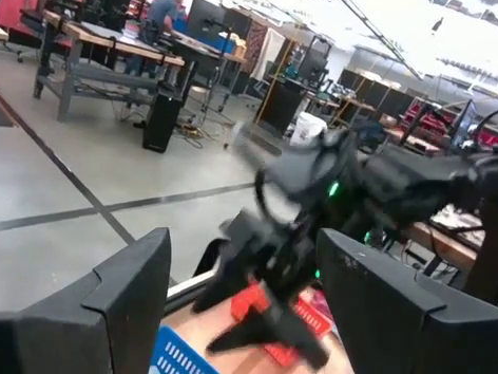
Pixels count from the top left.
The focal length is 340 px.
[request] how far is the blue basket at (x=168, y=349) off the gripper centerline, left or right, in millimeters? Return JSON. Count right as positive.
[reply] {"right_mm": -73}
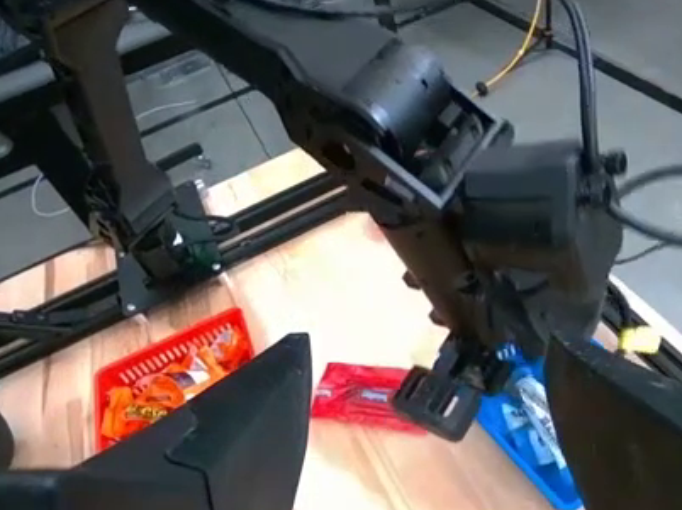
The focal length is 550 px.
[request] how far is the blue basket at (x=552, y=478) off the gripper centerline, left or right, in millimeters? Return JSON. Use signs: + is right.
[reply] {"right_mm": 111}
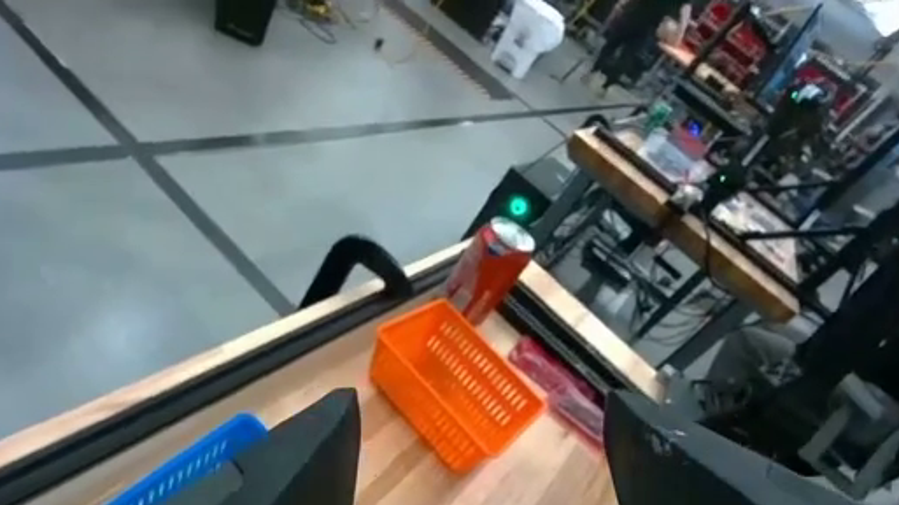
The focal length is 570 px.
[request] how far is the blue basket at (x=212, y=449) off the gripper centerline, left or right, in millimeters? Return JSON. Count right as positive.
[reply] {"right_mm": -153}
